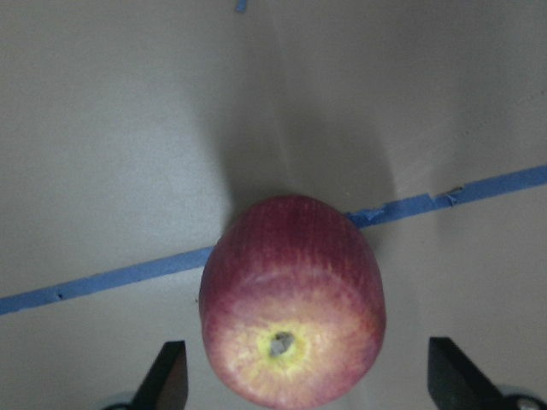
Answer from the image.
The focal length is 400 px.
closest to cam between the point at (x=250, y=297) and the point at (x=199, y=184)? Answer in a sentence. -> The point at (x=250, y=297) sits closer.
How much distance separates the camera from the point at (x=193, y=242) (millimeters)? Tell me briefly. -> Approximately 191 millimeters.
Give the depth of the point at (x=126, y=195) relative to the camera. I need it in millimeters. Tell me briefly. -> Maybe 180 millimeters.
What is the depth value of the point at (x=315, y=108) (millimeters)? Answer in a sentence. -> It's about 164 millimeters away.
distance from camera to the point at (x=343, y=141) (millimeters)? Tell me briefly. -> 170 millimeters.
how far between the point at (x=193, y=242) and the point at (x=199, y=184)
I need it in millimeters. Tell me briefly. -> 31 millimeters or so.
Give the depth of the point at (x=285, y=201) relative to the camera. I need it in millimeters. Tell me briefly. -> Somewhere near 168 millimeters.
